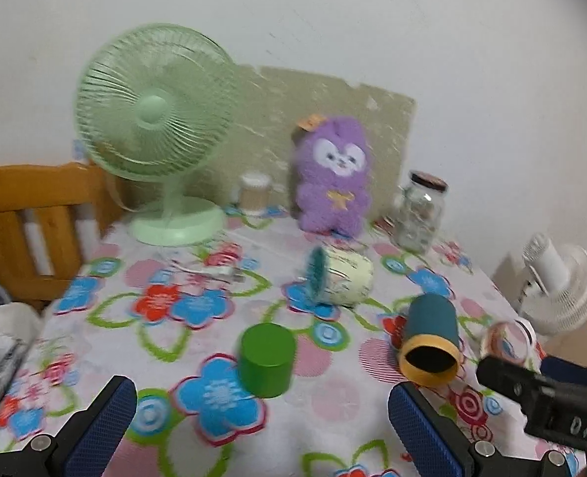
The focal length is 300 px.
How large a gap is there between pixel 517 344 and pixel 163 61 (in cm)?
60.9

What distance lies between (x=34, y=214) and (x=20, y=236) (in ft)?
0.277

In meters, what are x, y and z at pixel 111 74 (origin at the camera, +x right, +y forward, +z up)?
(-0.207, 0.283, 0.212)

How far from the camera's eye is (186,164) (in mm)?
383

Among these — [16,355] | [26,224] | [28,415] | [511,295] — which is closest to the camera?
[28,415]

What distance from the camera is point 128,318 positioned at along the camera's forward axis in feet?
0.962

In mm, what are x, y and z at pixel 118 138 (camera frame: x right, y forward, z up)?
(-210, 320, 134)

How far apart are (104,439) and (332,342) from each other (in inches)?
10.66

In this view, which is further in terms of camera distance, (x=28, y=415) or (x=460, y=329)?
(x=460, y=329)

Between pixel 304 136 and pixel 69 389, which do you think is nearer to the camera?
pixel 69 389

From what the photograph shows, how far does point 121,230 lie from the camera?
1.525 ft

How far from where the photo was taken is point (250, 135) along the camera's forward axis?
0.552 metres

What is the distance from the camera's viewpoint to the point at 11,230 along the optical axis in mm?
495

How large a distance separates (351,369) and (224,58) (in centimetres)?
38.5

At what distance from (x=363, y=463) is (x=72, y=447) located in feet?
0.725

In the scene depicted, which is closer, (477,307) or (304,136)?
(477,307)

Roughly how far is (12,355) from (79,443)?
0.479m

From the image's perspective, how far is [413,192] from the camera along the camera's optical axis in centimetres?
51.2

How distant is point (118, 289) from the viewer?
331mm

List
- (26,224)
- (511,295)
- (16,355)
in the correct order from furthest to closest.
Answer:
(511,295), (26,224), (16,355)

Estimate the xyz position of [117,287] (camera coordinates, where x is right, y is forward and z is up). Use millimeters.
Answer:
(-222, 335, -55)

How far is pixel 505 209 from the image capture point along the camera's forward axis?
27.51 inches

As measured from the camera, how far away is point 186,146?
1.172 feet
